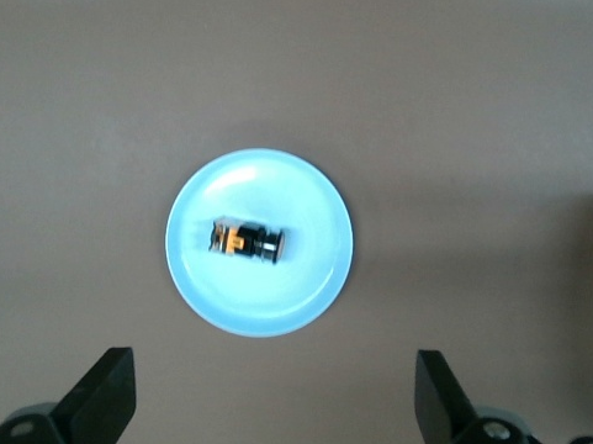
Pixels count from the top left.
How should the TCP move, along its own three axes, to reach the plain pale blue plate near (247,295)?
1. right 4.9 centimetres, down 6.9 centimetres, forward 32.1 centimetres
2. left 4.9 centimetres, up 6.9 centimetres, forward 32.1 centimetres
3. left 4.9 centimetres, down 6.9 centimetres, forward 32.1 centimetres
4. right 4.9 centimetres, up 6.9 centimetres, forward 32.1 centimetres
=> 3
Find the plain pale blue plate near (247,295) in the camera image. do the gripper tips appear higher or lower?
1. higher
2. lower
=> 2
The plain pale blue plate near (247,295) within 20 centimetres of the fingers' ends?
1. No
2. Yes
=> 1
